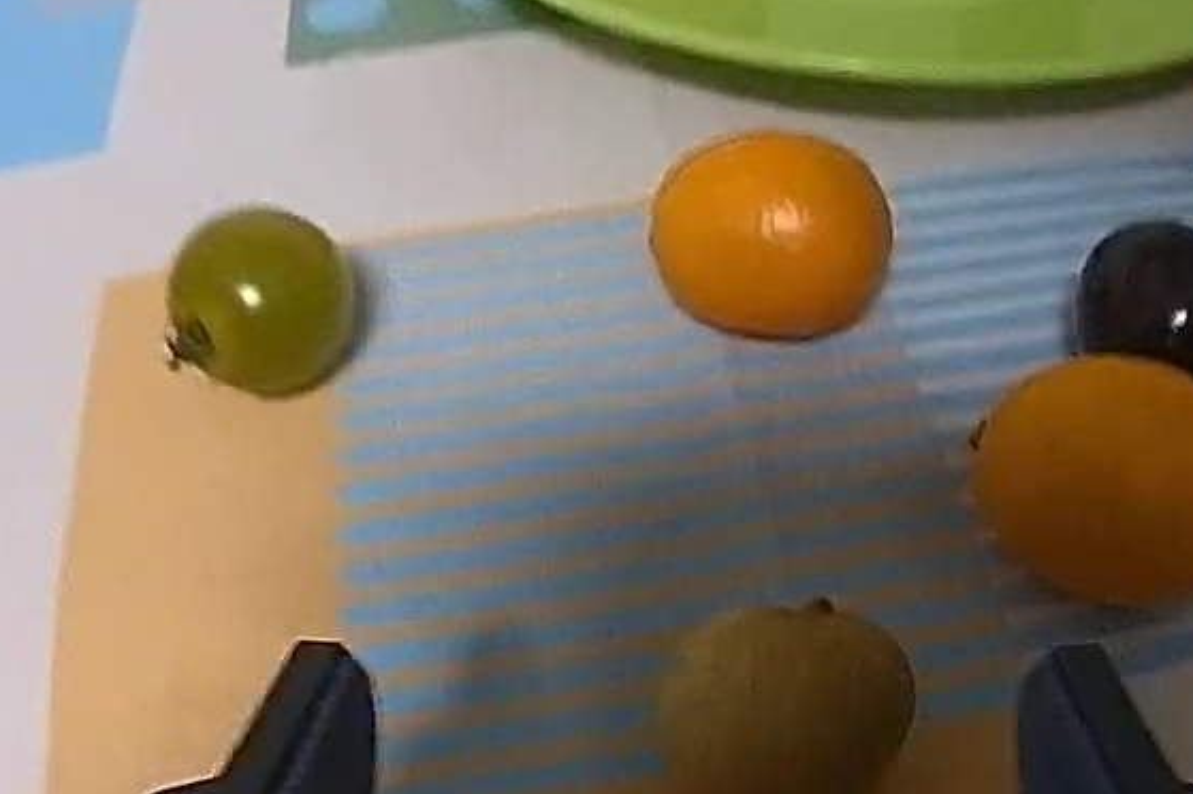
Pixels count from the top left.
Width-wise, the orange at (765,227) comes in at 3.5cm.
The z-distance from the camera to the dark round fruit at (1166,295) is 17.3cm.
